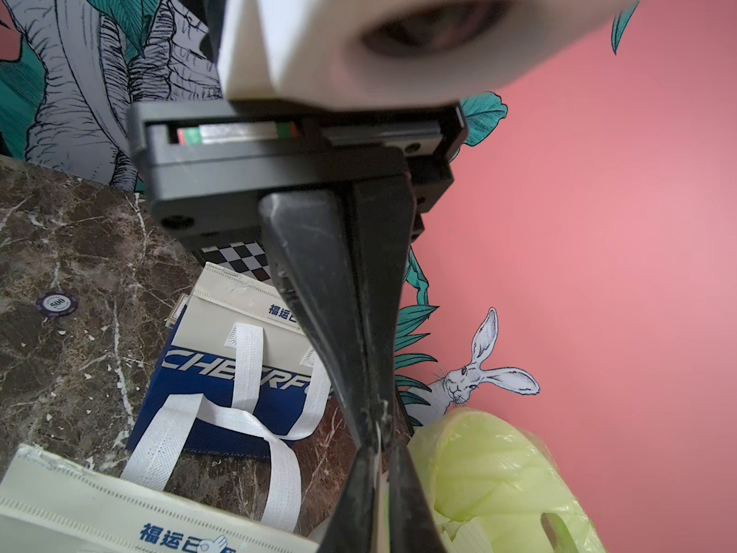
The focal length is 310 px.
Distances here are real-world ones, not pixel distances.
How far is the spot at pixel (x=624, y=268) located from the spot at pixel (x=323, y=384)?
about 488 mm
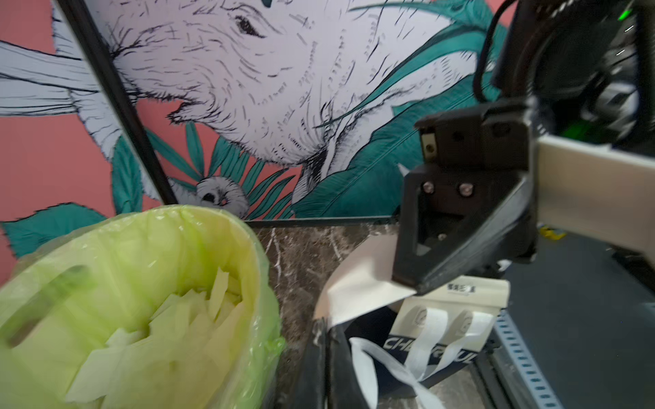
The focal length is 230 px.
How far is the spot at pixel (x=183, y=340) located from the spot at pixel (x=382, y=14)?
about 641 mm
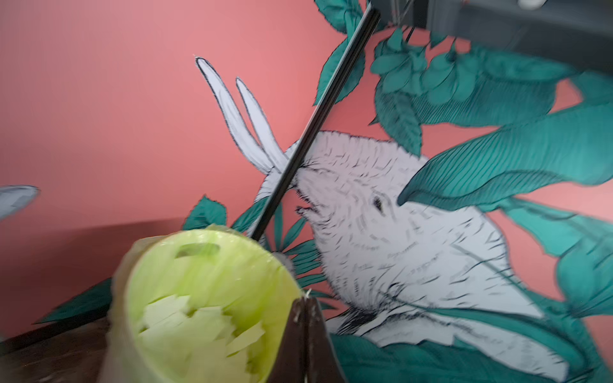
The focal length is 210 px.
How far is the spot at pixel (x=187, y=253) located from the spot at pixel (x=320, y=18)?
about 616 mm
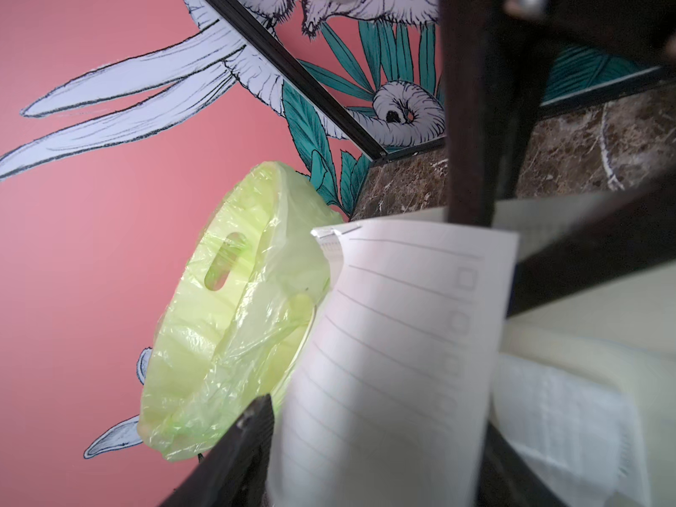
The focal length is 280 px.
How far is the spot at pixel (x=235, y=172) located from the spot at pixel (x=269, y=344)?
about 474 mm
